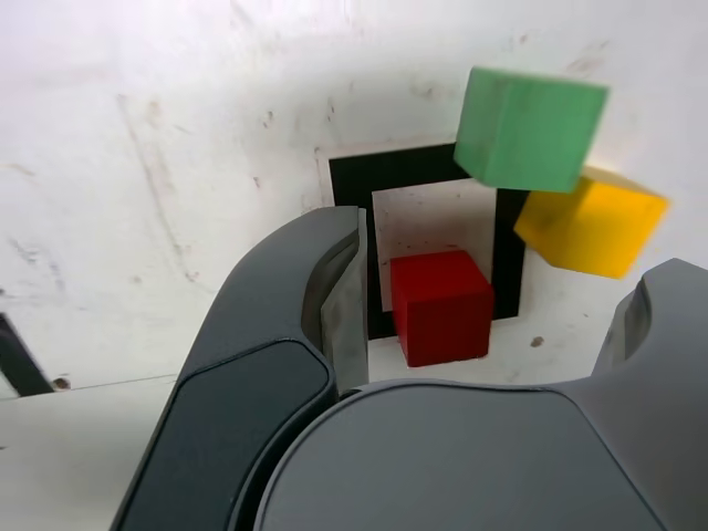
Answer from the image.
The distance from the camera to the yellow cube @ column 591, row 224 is 0.169 meters.
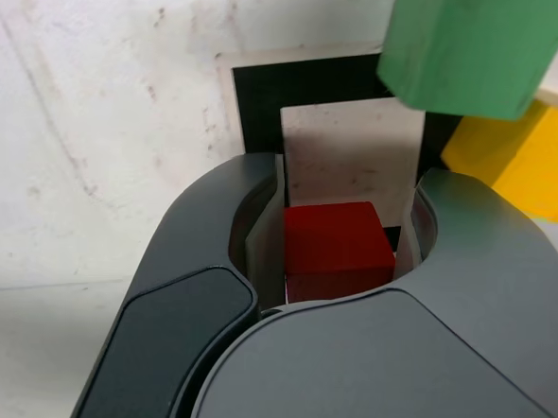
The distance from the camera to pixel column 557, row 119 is 0.115 meters.
